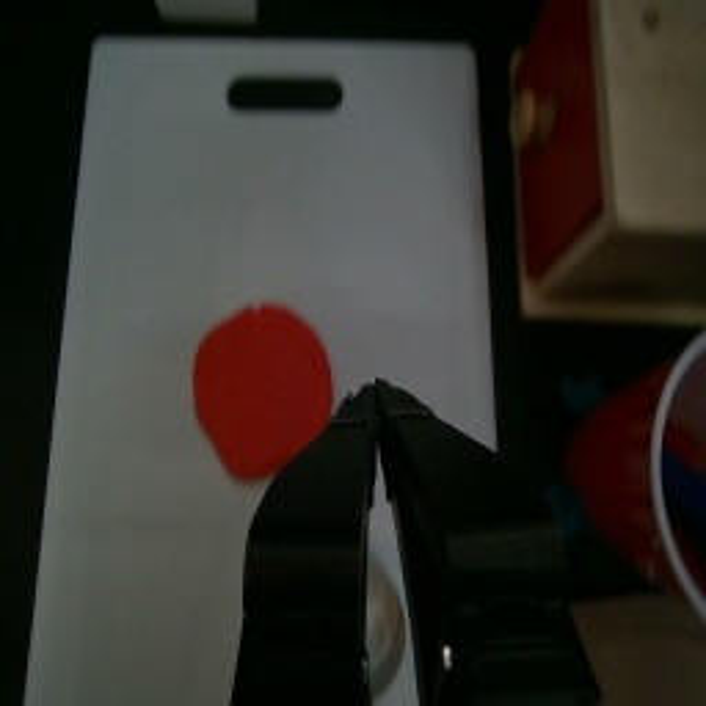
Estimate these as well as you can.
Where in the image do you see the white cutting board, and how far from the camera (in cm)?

column 166, row 252, 28.6 centimeters

